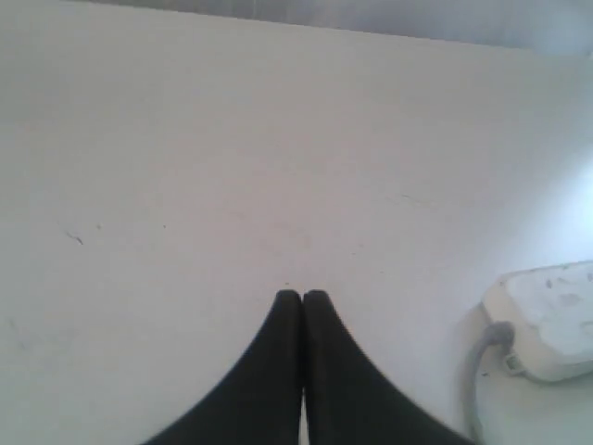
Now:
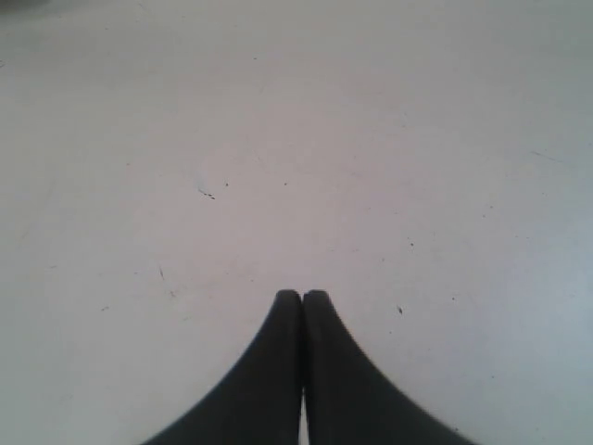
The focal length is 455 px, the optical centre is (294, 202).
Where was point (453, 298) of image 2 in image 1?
hidden
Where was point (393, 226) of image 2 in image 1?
[272, 270]
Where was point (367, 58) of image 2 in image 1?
[255, 107]
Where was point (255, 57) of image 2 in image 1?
[141, 101]
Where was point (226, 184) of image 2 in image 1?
[101, 232]
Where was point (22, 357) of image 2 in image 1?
out of view
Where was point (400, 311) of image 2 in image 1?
hidden
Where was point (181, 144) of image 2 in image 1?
[53, 189]
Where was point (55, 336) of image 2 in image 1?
out of view
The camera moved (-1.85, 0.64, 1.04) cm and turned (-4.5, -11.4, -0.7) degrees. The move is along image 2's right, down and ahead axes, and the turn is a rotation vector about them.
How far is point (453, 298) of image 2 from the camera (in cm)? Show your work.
In image 1: hidden, so can't triangulate
Depth ≈ 26.6 cm
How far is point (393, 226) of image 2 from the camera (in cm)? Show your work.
In image 1: (272, 270)
Lens distortion: small
Corrected for the turn = (272, 270) rotated by (4.5, 11.4, 0.7) degrees = (362, 234)
Parallax in x = 362 - 393 = -31 px
Pixels from centre = 362 - 294 = 68 px
Depth = (focal length · move right - pixels from centre · move ahead) / parallax = (455 · (-1.85) - 68 · 1.04) / (-31) = (-841.75 - 70.72) / (-31) = -912.47 / (-31) = 29.4 cm
